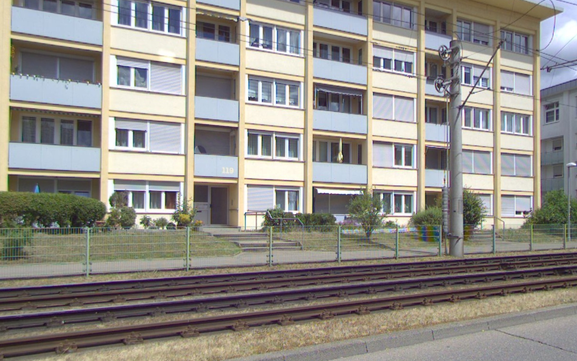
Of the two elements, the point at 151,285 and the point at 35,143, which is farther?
the point at 35,143

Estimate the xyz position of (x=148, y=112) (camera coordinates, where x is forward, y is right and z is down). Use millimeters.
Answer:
(21437, -6343, -2935)

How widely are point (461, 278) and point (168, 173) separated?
14352 mm

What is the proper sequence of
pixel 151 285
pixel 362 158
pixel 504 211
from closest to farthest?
pixel 151 285 → pixel 362 158 → pixel 504 211

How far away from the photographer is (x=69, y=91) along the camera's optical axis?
19803 mm

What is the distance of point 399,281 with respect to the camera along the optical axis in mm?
10437

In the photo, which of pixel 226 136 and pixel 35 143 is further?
pixel 226 136

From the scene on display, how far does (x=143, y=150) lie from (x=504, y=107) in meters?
23.5

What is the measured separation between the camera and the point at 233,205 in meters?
23.1

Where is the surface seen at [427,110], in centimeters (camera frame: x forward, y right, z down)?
(3043, 879, -425)

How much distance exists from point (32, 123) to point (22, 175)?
7.24 feet

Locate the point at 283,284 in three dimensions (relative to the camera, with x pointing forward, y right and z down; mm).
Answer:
(10400, -104, 2209)

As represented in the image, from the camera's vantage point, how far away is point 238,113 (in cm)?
2308

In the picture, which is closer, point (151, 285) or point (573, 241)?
point (151, 285)

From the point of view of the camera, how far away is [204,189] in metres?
23.4

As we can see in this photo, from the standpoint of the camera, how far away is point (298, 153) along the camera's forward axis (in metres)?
24.8

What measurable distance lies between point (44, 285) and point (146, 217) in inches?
418

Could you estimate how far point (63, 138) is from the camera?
821 inches

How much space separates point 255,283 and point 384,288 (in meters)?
2.77

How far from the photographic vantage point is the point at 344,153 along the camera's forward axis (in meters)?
28.2

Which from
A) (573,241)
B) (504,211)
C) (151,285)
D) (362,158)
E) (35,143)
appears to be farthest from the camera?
(504,211)

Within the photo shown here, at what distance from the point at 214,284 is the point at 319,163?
1573 centimetres

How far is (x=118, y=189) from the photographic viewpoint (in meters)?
19.5
